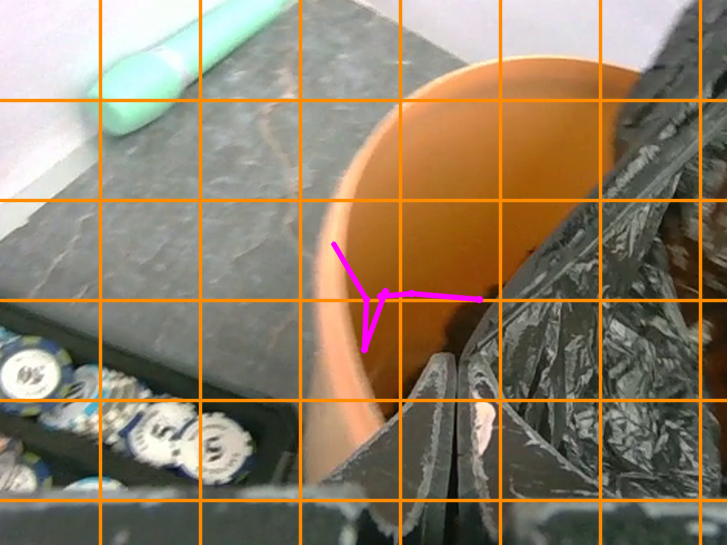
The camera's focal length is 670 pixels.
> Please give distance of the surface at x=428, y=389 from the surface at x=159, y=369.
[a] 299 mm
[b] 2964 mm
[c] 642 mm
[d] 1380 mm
a
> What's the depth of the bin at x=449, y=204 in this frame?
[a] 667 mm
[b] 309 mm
b
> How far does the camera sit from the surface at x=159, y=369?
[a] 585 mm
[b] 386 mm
b
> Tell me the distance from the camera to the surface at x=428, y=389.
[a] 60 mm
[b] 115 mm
b
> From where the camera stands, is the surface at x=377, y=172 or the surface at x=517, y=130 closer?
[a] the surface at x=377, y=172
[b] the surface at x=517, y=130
a
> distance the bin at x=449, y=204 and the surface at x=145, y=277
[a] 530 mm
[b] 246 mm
b
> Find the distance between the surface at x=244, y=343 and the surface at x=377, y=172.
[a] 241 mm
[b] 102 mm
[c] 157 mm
a
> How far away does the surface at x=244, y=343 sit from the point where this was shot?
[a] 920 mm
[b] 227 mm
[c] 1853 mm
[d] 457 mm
d
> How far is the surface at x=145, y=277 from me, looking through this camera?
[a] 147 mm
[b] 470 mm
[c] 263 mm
b
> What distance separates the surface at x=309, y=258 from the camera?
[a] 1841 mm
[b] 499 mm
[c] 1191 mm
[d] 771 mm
b
